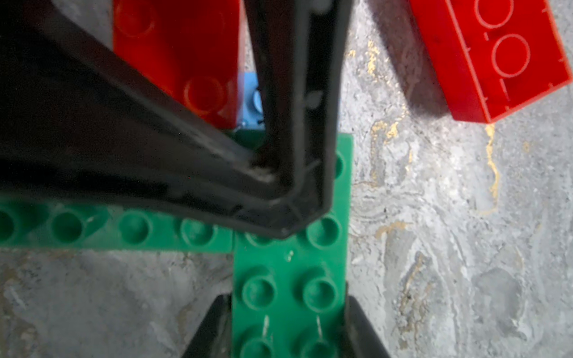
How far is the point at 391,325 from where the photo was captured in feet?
0.452

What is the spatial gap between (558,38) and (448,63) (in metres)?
0.034

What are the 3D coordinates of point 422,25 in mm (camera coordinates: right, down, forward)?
(50, -53, 105)

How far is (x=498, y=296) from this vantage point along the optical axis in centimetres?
13.9

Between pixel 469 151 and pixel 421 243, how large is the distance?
0.135 ft

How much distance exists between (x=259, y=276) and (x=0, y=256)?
0.366 feet

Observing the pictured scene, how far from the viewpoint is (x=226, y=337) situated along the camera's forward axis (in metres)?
0.092

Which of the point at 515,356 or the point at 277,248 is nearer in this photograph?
the point at 277,248

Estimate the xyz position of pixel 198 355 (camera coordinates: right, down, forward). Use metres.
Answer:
(-0.022, 0.040, 0.079)

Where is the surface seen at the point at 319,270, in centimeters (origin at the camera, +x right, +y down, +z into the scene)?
(0.9, 2.3, 8.5)

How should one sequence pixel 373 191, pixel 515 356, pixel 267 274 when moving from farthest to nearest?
pixel 515 356 → pixel 373 191 → pixel 267 274

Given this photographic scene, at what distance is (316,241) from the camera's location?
0.084 meters

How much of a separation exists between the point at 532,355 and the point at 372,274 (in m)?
0.086

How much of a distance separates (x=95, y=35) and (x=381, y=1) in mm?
107

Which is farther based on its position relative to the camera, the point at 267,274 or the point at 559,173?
the point at 559,173

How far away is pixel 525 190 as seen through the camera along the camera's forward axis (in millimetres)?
128

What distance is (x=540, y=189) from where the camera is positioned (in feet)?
0.422

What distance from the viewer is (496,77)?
0.099m

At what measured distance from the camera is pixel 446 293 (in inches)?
5.37

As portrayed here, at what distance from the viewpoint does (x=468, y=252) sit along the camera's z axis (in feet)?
0.435

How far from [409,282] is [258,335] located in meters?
0.078

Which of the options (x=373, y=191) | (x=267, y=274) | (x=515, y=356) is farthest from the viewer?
(x=515, y=356)
